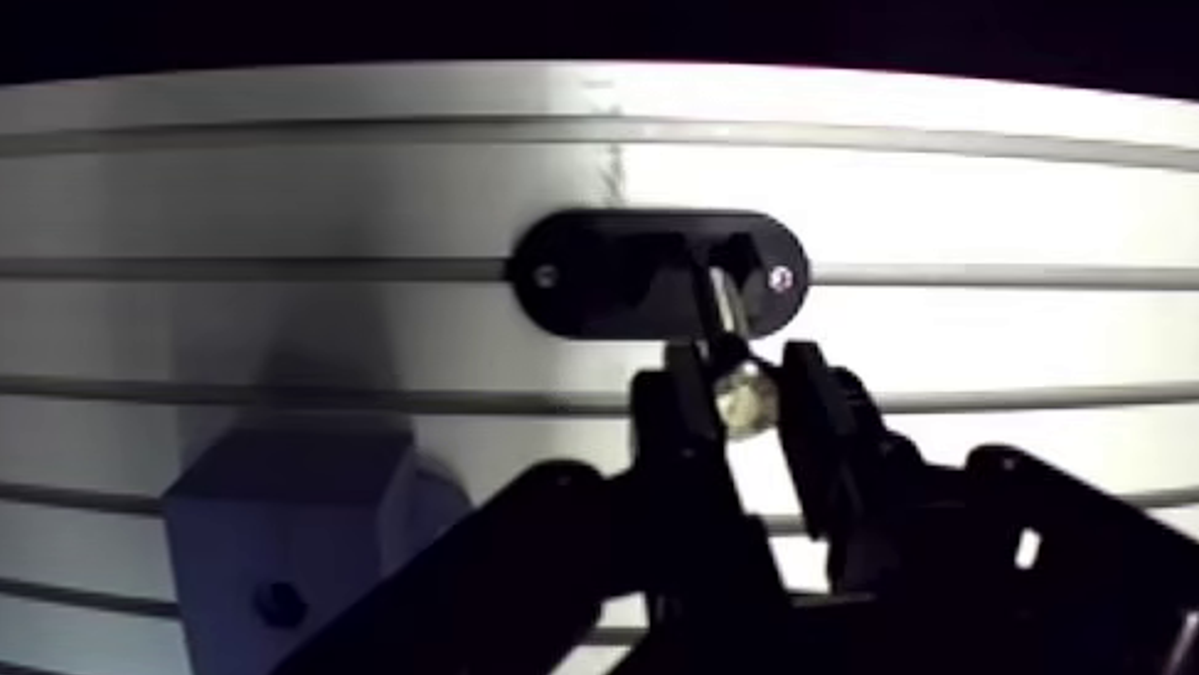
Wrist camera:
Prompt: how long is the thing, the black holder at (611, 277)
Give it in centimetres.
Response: I make the black holder at (611, 277) about 10.7cm.

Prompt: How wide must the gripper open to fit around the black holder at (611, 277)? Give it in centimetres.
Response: My estimate is 4.4cm.

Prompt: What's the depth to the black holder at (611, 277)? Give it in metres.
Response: Roughly 0.321m from the viewpoint.

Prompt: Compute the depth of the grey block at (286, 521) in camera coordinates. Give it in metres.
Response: I'd estimate 0.280m.

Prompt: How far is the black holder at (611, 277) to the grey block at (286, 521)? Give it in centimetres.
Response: Approximately 13.4cm.

